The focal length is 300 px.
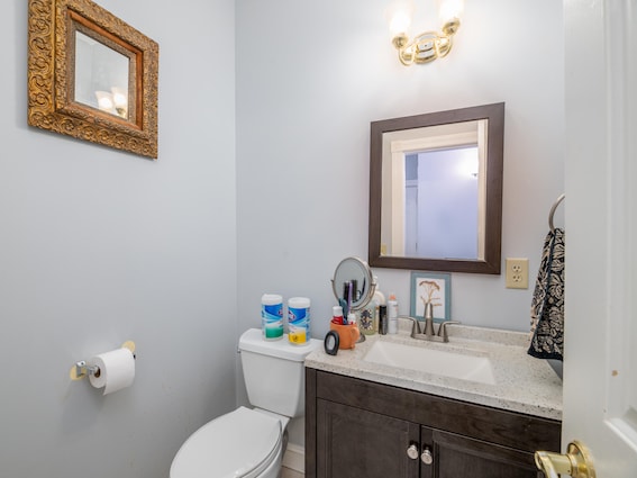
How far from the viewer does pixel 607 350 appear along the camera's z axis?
43 centimetres

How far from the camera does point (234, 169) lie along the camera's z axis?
1703mm

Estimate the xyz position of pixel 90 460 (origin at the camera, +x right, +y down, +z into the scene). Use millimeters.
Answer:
(-817, 791, 1022)

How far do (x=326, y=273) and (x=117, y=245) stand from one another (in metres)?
0.93

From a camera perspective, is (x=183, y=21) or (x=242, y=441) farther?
(x=183, y=21)

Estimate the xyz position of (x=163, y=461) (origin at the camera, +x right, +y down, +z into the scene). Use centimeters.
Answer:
(-70, 100, 130)

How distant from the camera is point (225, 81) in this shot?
1.63 m

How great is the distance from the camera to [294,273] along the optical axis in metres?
1.59

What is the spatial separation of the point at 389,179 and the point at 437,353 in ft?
2.52

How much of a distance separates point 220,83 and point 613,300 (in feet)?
5.82

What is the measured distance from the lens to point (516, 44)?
3.94 feet

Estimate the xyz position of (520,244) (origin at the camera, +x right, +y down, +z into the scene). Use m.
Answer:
(0.80, 0.02, 1.21)

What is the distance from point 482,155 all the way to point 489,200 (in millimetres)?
185

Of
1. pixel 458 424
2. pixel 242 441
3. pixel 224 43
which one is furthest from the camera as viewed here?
pixel 224 43

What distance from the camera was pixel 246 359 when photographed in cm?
140

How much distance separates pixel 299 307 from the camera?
4.50 ft

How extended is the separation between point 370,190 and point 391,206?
12cm

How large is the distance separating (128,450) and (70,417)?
31 cm

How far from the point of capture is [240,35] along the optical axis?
66.6 inches

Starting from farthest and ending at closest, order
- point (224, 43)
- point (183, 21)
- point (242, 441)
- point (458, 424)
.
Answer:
point (224, 43) → point (183, 21) → point (242, 441) → point (458, 424)

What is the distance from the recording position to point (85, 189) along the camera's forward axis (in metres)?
1.01

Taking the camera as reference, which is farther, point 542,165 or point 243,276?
point 243,276

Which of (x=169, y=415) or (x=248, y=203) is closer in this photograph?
(x=169, y=415)
